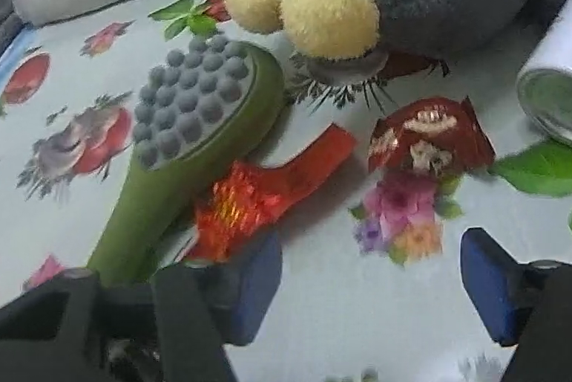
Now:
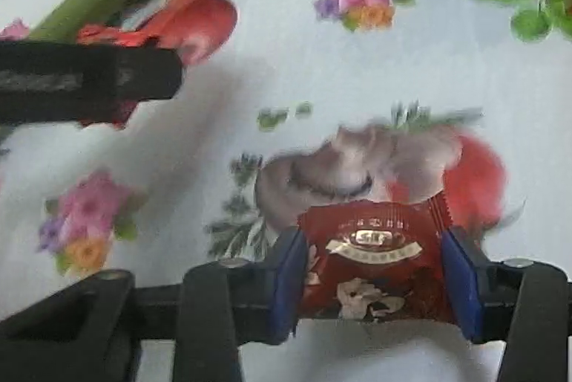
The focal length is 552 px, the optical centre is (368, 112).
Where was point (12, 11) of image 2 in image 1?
[43, 245]
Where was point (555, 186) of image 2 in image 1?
out of view
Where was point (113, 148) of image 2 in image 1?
out of view
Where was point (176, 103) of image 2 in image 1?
hidden
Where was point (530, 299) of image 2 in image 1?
on the gripper
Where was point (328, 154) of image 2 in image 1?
out of view
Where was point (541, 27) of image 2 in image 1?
out of view
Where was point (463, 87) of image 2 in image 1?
hidden
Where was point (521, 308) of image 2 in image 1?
on the gripper
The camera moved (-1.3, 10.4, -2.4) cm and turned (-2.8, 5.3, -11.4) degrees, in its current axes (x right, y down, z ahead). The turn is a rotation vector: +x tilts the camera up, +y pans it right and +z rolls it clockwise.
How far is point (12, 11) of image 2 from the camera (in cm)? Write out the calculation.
In image 1: (43, 245)
Lens distortion: too large to triangulate
Estimated depth ≈ 35.2 cm
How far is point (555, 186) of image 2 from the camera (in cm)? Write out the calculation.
In image 1: out of view, so can't triangulate
Estimated depth ≈ 21.4 cm
